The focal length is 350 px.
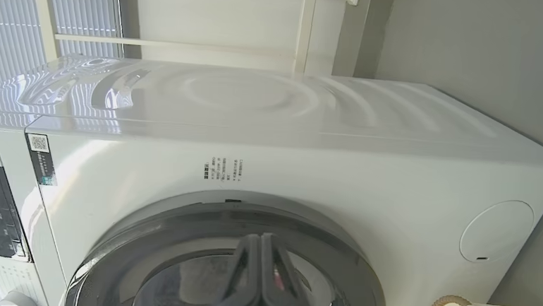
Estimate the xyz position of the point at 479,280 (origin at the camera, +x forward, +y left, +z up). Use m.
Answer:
(0.501, -0.309, -0.188)

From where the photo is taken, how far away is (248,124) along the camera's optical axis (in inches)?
16.95

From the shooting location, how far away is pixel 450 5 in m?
0.723

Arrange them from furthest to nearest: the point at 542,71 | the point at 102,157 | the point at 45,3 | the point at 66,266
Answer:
the point at 45,3, the point at 542,71, the point at 66,266, the point at 102,157

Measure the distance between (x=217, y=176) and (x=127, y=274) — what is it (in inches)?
7.01

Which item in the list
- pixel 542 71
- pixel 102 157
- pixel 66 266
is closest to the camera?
pixel 102 157

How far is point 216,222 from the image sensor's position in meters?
0.372

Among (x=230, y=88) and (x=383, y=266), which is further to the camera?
(x=230, y=88)

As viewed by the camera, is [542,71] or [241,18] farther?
[241,18]

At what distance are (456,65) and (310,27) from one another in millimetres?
435

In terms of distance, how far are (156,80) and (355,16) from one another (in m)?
0.627

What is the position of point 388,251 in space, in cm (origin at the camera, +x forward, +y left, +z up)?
(46.3, -15.9, -13.3)

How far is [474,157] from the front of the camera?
41.4 centimetres

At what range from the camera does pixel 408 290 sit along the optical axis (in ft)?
1.647

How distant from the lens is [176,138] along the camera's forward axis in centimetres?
37.4

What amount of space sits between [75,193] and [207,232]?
6.50 inches

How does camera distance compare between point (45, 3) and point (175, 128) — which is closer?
point (175, 128)

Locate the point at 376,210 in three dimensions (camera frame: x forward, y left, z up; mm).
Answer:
(427, -130, -71)

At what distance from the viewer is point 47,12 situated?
34.98 inches

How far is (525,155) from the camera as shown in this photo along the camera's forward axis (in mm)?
435

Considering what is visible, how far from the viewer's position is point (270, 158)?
0.386m

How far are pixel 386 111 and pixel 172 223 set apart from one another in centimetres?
35.7

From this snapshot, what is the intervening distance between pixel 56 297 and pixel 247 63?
0.798 m
